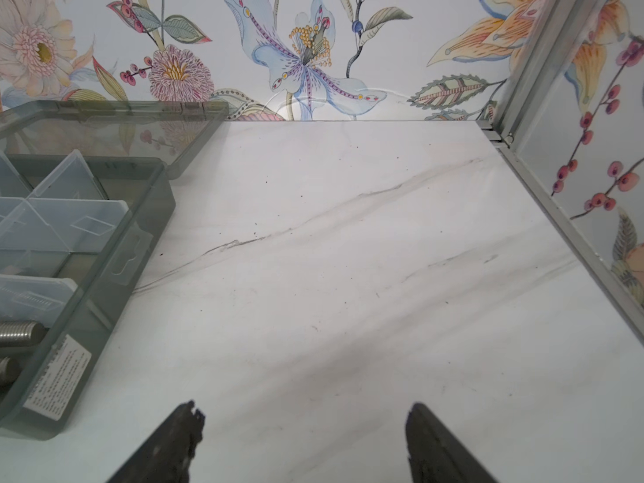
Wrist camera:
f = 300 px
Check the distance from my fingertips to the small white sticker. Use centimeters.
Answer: 14.2 centimeters.
